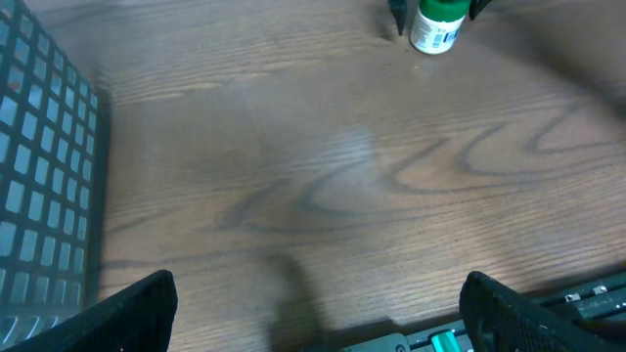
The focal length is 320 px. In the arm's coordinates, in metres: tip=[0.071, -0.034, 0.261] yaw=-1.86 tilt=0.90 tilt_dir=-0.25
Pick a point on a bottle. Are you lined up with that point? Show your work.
Bottle: pixel (440, 16)
Spot straight below the gripper: (326, 316)
Error right in the image ≈ 0.156 m
Error up in the image ≈ 0.365 m
Image right, in the arm's axes = (cos(yaw), sin(yaw)) = (cos(-1.86), sin(-1.86)) = (-0.285, -0.958)
Image up, in the arm's axes = (-sin(yaw), cos(yaw)) = (0.958, -0.285)
Move = error right × image right + error up × image up = 0.156 × (-0.285, -0.958) + 0.365 × (0.958, -0.285) = (0.305, -0.253) m
New position = tip + move = (0.071, -0.034) + (0.305, -0.253) = (0.376, -0.287) m
Distance to move = √(0.305² + (-0.253)²) = 0.396 m
Lined up (within 0.02 m)? 0.396 ≥ 0.02, so no
